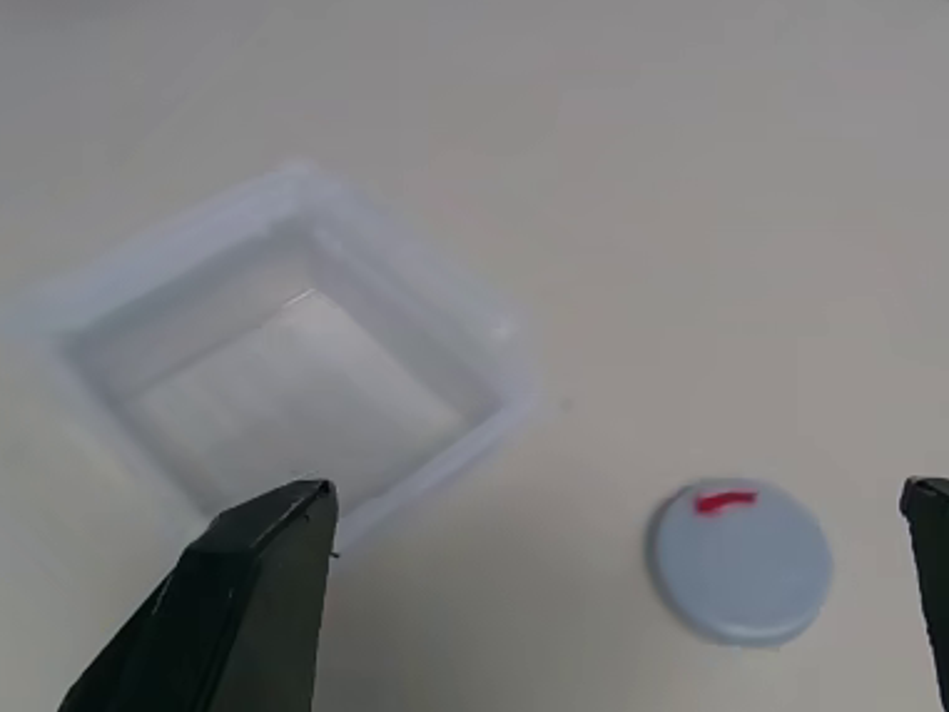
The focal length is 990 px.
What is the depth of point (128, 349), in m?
0.313
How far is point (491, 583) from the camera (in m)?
0.275
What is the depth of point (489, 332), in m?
0.313
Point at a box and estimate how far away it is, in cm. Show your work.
Pixel: (270, 359)
Edge pixels: (157, 470), (409, 237)
Size in pixels = √((409 - 157)² + (470 - 237)²) = 343 px
True size ≈ 10.9 cm
Depth = focal length · true size / size in pixels = 990 · 10.9 / 343 = 31.5 cm
